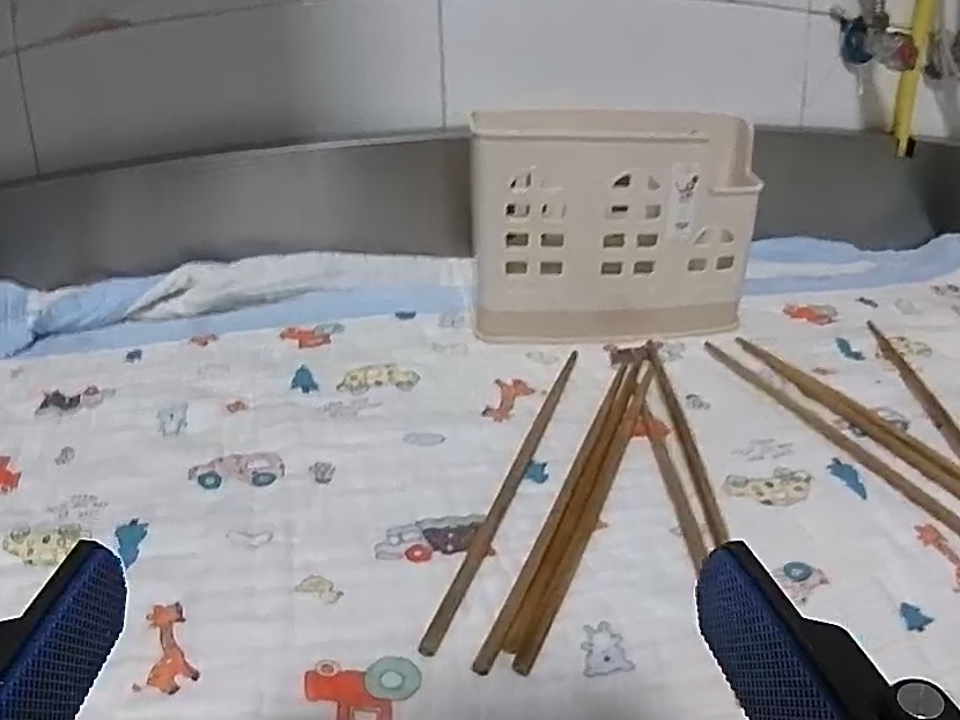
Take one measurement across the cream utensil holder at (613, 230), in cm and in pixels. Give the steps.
Physical size ≈ 15.7 cm
Opposite edges: (615, 111), (615, 342)
Size in the image = 342 - 111 = 231 px
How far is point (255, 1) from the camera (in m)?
0.473
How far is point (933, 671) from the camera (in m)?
0.221
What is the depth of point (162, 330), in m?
0.504
